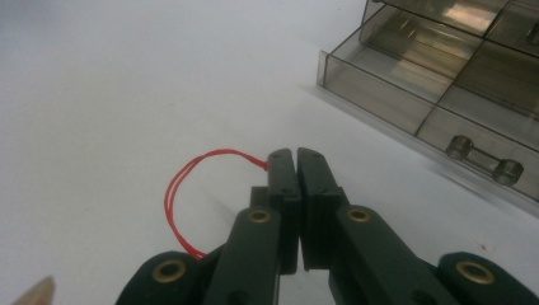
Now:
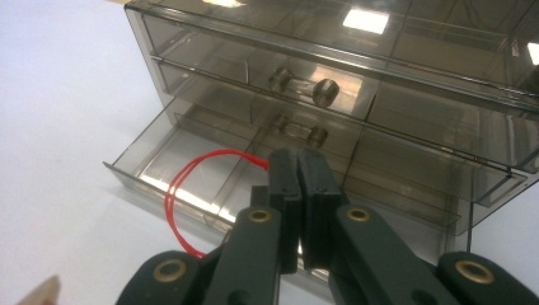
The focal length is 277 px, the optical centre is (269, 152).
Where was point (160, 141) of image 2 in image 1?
[349, 54]
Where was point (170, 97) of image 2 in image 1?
[381, 5]
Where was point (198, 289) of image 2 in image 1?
on the gripper
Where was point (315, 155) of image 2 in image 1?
on the gripper
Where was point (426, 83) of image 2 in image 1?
out of view
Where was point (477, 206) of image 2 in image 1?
out of view
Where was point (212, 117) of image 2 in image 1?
[416, 35]
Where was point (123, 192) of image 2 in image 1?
[317, 91]
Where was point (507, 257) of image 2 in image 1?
out of view
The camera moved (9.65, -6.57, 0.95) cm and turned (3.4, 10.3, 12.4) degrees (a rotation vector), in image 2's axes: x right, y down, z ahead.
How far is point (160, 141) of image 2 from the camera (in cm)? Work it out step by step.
Match in image 1: (349, 54)
Lens distortion: small
Without the rotation = (349, 54) rotated by (-3.4, -10.3, -12.4) degrees = (277, 66)
Shift in x = 277 − 160 = 117 px
Pixels from centre = 277 − 269 = 8 px
Depth = (focal length × move right − pixels from centre × move ahead) / shift = (277 × 9.65 − 8 × 0.95) / 117 = (2673.05 − 7.6) / 117 = 2665.45 / 117 = 22.8 cm
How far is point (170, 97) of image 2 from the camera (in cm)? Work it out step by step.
Match in image 1: (381, 5)
Lens distortion: small
Without the rotation = (381, 5) rotated by (-3.4, -10.3, -12.4) degrees = (295, 17)
Shift in x = 295 − 170 = 125 px
Pixels from centre = 295 − 269 = 26 px
Depth = (focal length × move right − pixels from centre × move ahead) / shift = (277 × 9.65 − 26 × 0.95) / 125 = (2673.05 − 24.7) / 125 = 2648.35 / 125 = 21.2 cm
